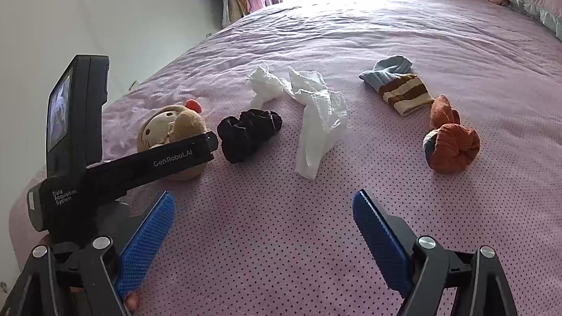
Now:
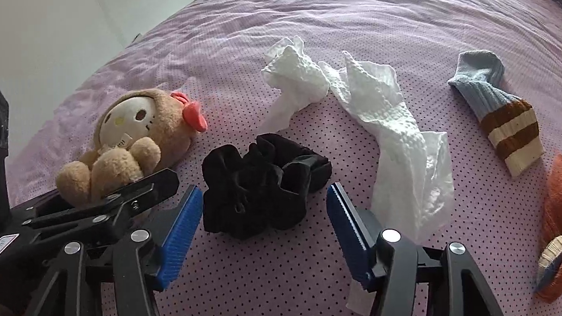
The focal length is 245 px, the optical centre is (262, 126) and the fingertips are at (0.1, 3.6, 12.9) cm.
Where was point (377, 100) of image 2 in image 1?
[306, 86]
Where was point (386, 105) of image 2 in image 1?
[312, 89]
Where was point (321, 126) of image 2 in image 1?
[279, 107]
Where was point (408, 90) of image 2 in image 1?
[334, 86]
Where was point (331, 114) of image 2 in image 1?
[285, 101]
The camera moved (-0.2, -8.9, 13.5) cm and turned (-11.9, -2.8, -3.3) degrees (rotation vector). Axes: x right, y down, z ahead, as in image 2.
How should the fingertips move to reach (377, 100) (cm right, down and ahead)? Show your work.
In image 1: (306, 86)
Lens distortion: small
Without the rotation = (306, 86) rotated by (11.9, 2.8, 3.3) degrees = (325, 34)
Parallax in y = 34 − 100 = -66 px
Pixels from centre = 34 − 126 = -92 px
Depth = (focal length × move down − pixels from centre × move ahead) / parallax = (245 × (-8.9) − (-92) × 13.5) / (-66) = (-2180.5 − (-1242)) / (-66) = -938.5 / (-66) = 14.2 cm
Right of the camera ≈ 7.3 cm
Down from the camera ≈ -1.7 cm
From the fingertips = (right, down, depth) − fingertips = (7.3, -1.7, 14.2) − (0.1, 3.6, 12.9) = (7.2, -5.3, 1.3) cm
Is that point where the fingertips would close? no
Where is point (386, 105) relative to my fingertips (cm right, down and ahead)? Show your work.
In image 1: (312, 89)
Lens distortion: large, but it mostly cancels out here
Without the rotation = (312, 89) rotated by (11.9, 2.8, 3.3) degrees = (331, 37)
Parallax in y = 37 − 105 = -68 px
Pixels from centre = 37 − 126 = -89 px
Depth = (focal length × move down − pixels from centre × move ahead) / parallax = (245 × (-8.9) − (-89) × 13.5) / (-68) = (-2180.5 − (-1201.5)) / (-68) = -979 / (-68) = 14.4 cm
Right of the camera ≈ 8.1 cm
Down from the camera ≈ -1.4 cm
From the fingertips = (right, down, depth) − fingertips = (8.1, -1.4, 14.4) − (0.1, 3.6, 12.9) = (8.0, -5.0, 1.5) cm
Is that point where the fingertips would close? no
